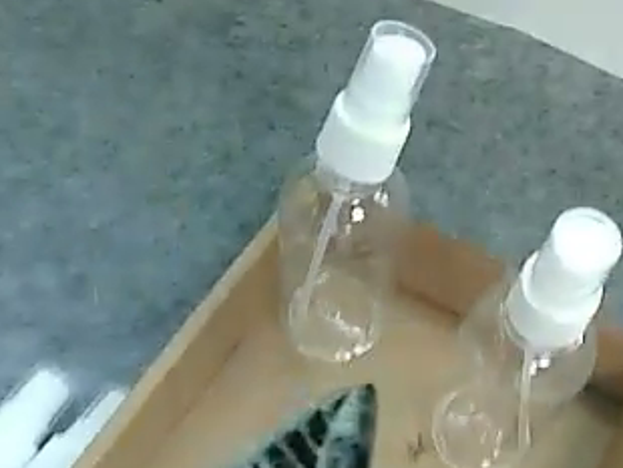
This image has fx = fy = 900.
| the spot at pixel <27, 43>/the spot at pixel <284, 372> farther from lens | The spot at pixel <27, 43> |
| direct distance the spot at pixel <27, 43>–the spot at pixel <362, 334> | 19.8 centimeters |
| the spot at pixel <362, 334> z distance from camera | 33.0 centimeters |
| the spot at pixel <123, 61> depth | 41.0 centimeters |
